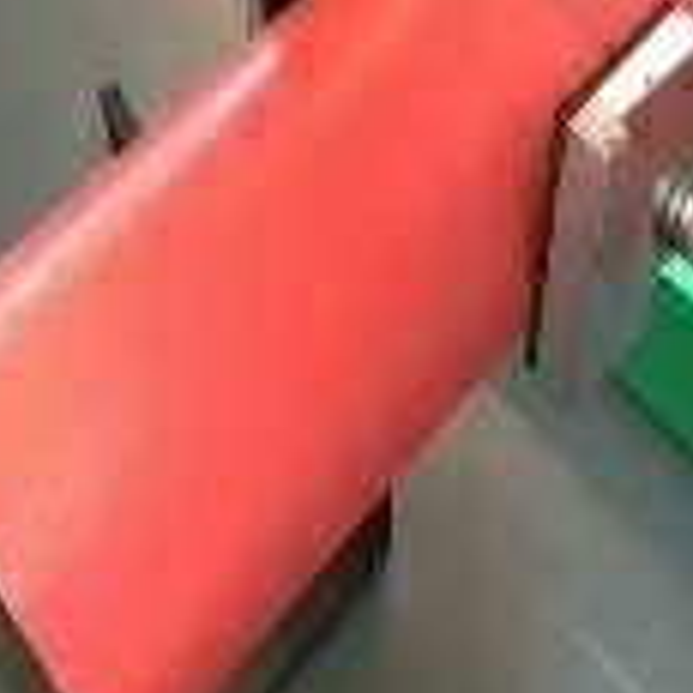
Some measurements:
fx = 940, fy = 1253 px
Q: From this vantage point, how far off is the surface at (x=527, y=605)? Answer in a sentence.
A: Seen from the camera, the surface at (x=527, y=605) lies at a depth of 29.5cm.
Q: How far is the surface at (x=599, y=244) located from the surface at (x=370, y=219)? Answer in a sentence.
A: The 3D distance between the surface at (x=599, y=244) and the surface at (x=370, y=219) comes to 2.9cm.
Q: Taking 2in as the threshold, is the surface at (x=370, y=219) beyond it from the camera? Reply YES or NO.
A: YES
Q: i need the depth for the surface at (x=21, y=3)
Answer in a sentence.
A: From the lens, the surface at (x=21, y=3) is about 42.8cm away.
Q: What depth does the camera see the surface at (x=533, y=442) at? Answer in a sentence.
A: Seen from the camera, the surface at (x=533, y=442) lies at a depth of 32.2cm.
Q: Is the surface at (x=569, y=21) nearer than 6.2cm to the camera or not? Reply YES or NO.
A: NO
